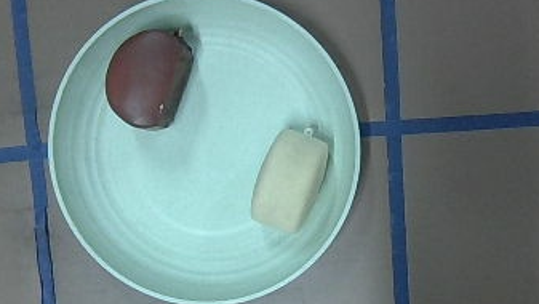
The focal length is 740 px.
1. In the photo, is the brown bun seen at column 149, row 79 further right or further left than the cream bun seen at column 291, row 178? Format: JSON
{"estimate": "left"}
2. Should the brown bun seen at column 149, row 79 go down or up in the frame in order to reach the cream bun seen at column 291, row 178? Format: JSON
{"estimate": "down"}
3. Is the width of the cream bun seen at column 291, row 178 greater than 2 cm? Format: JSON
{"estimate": true}
